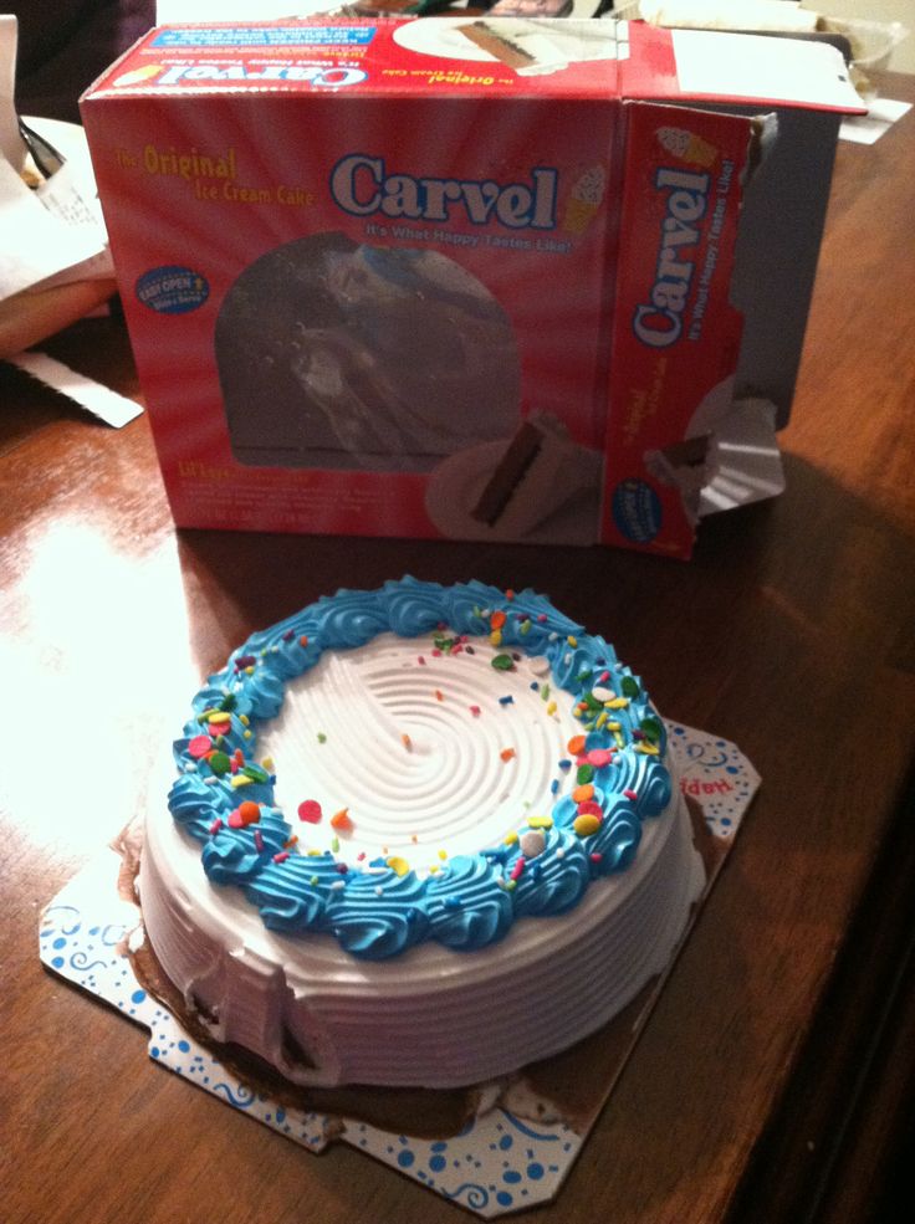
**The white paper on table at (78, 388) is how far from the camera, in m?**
1.025m

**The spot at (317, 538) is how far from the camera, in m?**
0.908m

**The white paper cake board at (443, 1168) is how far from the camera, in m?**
0.656m

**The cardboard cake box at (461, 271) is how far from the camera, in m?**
0.807m

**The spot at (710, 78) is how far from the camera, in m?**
0.778m

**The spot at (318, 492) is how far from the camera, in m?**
0.887m

